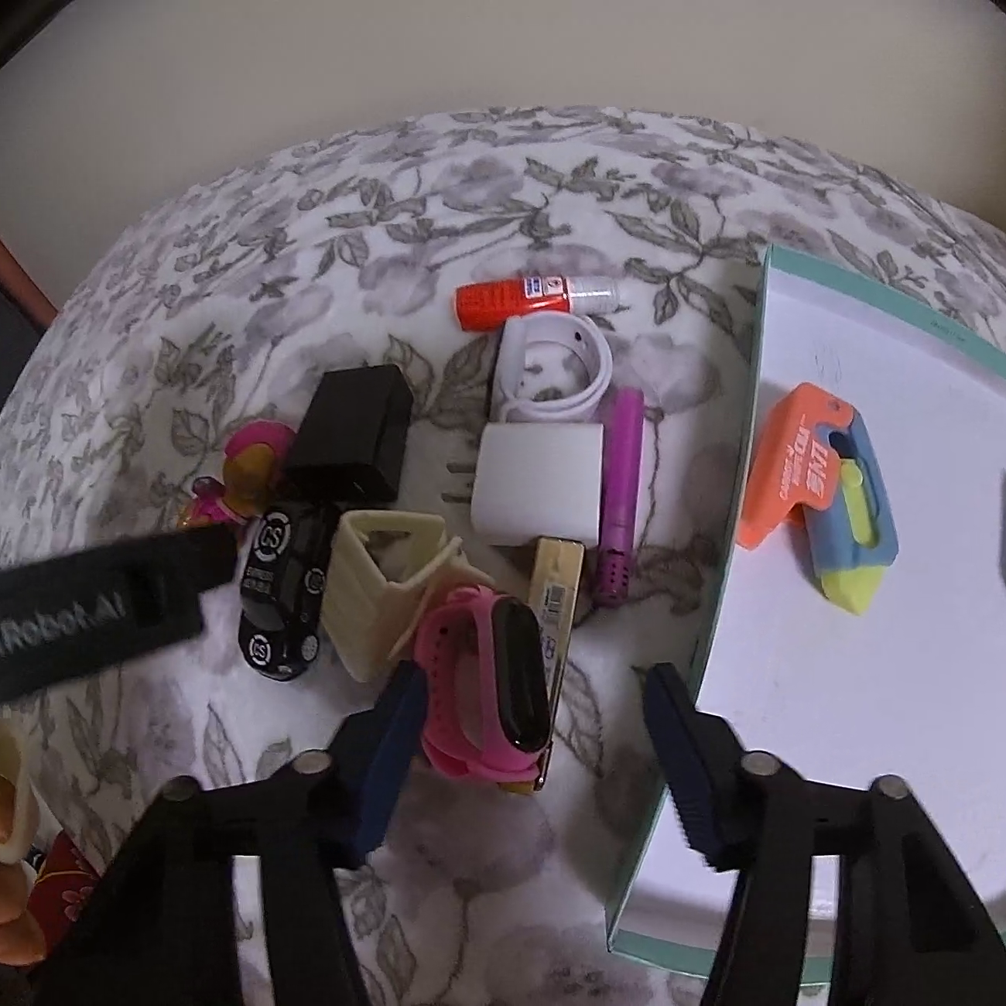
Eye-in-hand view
1. If they were matching objects, which would take up fewer pixels in this wrist-camera shot, the pink smartwatch or the orange glue bottle at column 481, row 305?
the orange glue bottle
2. Of the orange glue bottle at column 481, row 305 and the pink smartwatch, is the orange glue bottle at column 481, row 305 the one that isn't nearer the camera?
yes
